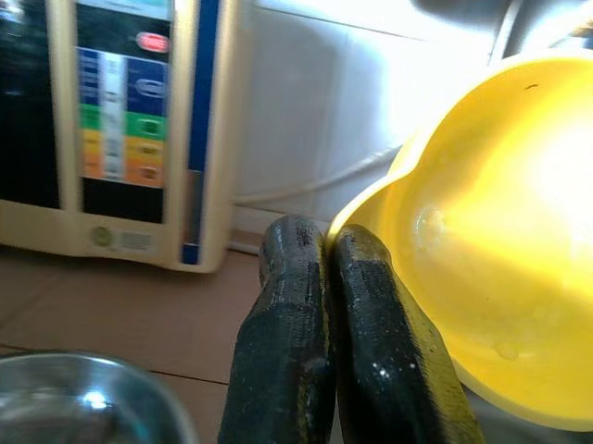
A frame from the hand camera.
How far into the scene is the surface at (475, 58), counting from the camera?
0.433 m
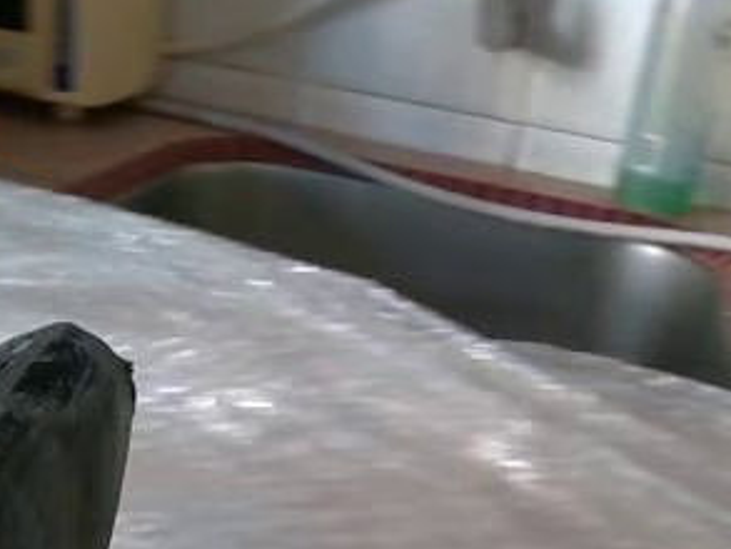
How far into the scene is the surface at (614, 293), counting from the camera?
0.719 m
